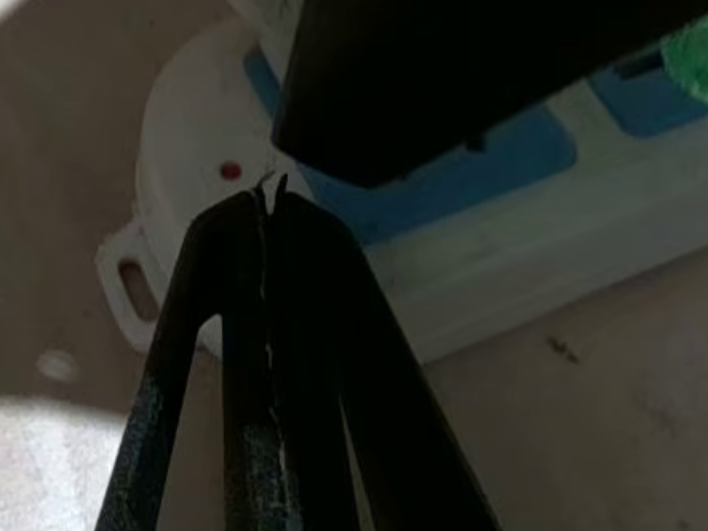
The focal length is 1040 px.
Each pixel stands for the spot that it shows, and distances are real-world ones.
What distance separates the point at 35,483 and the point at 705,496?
0.109 m

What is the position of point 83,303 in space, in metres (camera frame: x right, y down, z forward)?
(-0.047, 0.007, 0.176)

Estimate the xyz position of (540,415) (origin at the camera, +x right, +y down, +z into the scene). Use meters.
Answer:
(0.030, 0.025, 0.182)

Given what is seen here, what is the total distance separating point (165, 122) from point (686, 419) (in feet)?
0.335

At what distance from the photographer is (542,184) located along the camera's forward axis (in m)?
0.144

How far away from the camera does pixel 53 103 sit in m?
0.196

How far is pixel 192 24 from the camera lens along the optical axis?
0.211 metres

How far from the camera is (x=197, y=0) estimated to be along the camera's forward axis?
0.215 metres

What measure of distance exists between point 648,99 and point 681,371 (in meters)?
0.059

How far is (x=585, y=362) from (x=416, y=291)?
0.197 feet

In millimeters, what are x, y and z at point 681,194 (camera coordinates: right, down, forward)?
(44, -10, 154)

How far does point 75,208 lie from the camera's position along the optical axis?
0.185m

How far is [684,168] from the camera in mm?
152

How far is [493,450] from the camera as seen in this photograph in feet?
0.579

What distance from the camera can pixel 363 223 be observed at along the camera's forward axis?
0.135m

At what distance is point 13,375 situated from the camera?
0.549 feet
